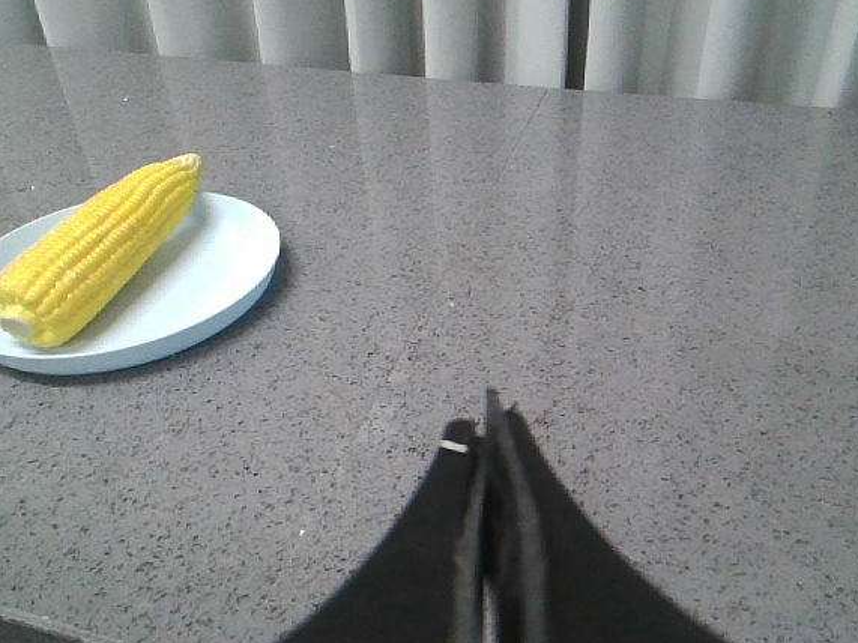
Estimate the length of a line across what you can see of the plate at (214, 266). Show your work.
True size ≈ 15.9 cm
Edges: (47, 374), (271, 220)
Apparent size = sqrt((271 - 47)^2 + (374 - 220)^2) = 272 px
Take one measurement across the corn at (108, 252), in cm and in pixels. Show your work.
True size ≈ 4.9 cm
Edges: (75, 212), (130, 278)
Apparent size = sqrt((130 - 75)^2 + (278 - 212)^2) = 86 px
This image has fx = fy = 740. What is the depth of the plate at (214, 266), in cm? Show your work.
Depth = focal length * true size / apparent size = 740 * 15.9 / 272 = 43.3 cm
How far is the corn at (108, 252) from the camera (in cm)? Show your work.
Depth = focal length * true size / apparent size = 740 * 4.9 / 86 = 42.2 cm
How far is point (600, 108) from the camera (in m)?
0.723
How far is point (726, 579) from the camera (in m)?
0.286
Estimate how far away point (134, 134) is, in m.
0.671
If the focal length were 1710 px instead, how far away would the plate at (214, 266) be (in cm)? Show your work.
Depth = focal length * true size / apparent size = 1710 * 15.9 / 272 = 100.0 cm
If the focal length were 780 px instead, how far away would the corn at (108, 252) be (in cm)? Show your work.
Depth = focal length * true size / apparent size = 780 * 4.9 / 86 = 44.4 cm
